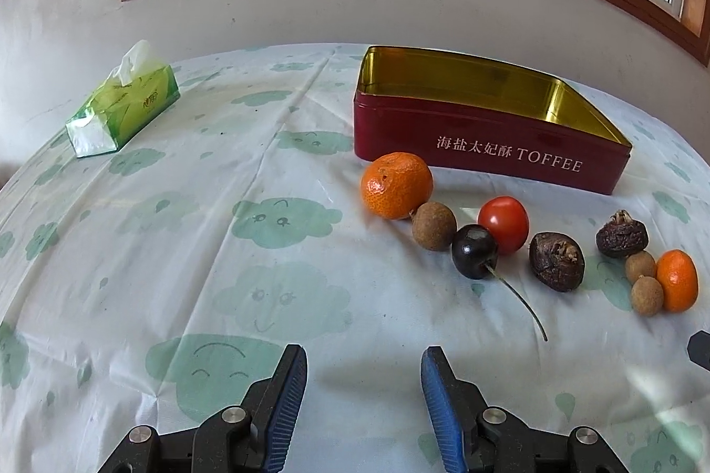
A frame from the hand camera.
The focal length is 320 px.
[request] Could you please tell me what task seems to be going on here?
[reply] Possibly picking up small items with a gripper.
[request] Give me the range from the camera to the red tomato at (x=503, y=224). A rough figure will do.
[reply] Approx. 6 inches.
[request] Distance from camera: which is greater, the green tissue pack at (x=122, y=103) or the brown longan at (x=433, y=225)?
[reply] The green tissue pack.
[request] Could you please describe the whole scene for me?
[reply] A table is covered with a pale cloth printed with green smiling clouds, and a robot gripper's two jaws reach in from the bottom edge. Several small fruits and some dark, wrinkled round items lie in front of an open dark red tin with a golden inside. A green pack of tissues sits at the far left of the table.
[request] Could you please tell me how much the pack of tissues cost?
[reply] I'm afraid I can't tell its price from the photo.
